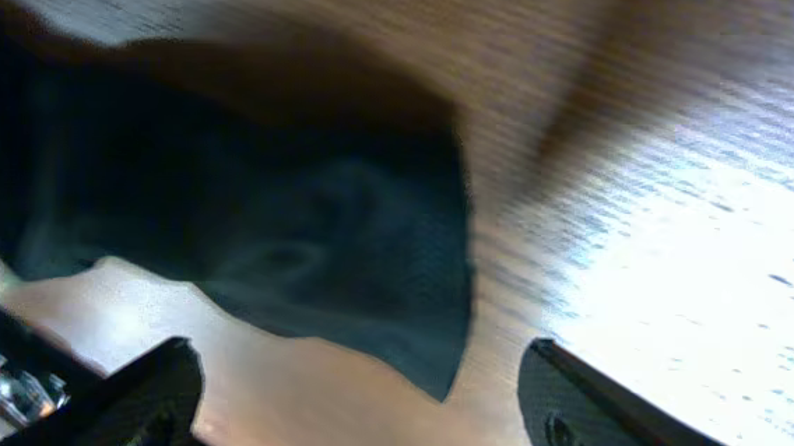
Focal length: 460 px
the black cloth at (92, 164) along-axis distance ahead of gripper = 0.06 meters.
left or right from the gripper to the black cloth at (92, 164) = Left.
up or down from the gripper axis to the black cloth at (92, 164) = Up.
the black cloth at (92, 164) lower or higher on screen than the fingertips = Higher.
